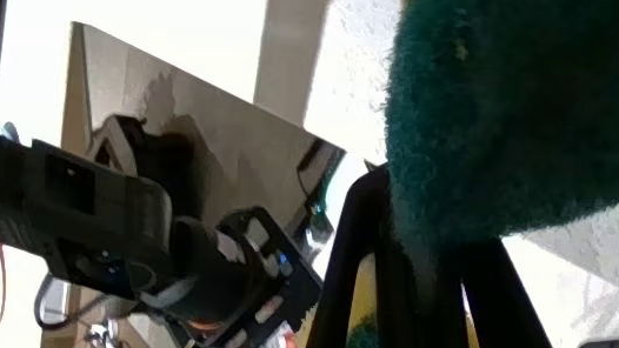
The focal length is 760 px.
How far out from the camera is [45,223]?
0.54m

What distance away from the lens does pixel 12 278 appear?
135.5 cm

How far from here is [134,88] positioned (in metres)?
2.92

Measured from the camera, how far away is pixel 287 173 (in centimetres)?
210.9

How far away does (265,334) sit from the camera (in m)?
0.67

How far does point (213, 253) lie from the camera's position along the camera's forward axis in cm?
65.5

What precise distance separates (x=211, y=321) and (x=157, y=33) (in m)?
0.36

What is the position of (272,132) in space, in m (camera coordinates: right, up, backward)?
(-0.103, 0.115, -2.169)

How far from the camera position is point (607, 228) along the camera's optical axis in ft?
1.33

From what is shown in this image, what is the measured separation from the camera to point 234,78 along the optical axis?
735 millimetres

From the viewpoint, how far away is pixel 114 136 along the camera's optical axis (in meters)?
2.44

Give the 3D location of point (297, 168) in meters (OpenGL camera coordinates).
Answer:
(-0.032, 0.011, -2.070)

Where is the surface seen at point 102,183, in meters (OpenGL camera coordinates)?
(-0.155, -0.008, -0.577)

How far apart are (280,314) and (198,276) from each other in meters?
0.09
